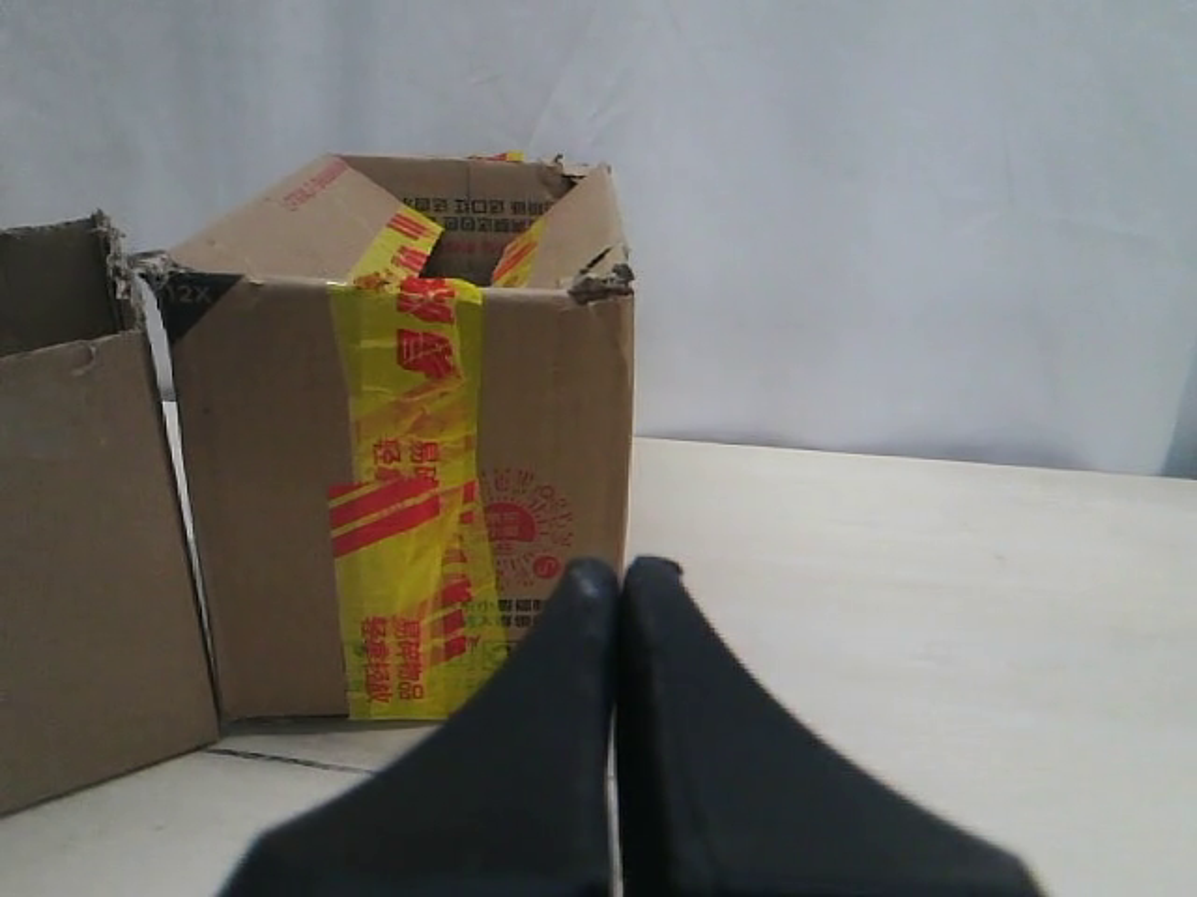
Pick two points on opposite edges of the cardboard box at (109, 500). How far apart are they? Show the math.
Physical span ≈ 22.5 cm
Endpoints: (109, 223), (109, 778)
Span in the image = 778 - 223 = 555 px
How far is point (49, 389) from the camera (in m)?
0.310
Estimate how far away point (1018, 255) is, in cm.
60.5
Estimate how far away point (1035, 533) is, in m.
0.550
